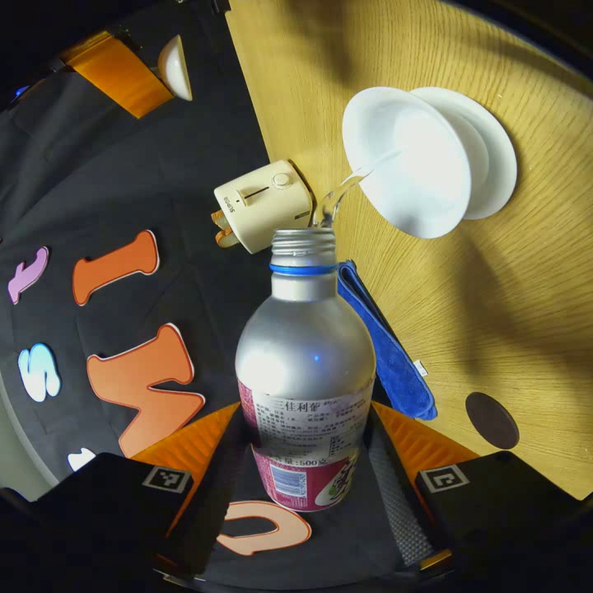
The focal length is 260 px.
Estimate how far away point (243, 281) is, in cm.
55.6
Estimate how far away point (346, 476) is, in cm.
11.4
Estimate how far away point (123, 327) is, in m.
0.528
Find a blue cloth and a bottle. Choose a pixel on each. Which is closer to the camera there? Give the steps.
Blue cloth: at (407, 389), depth ≈ 40.8 cm
Bottle: at (305, 365), depth ≈ 9.0 cm
Depths: 9.0 < 40.8
Answer: bottle
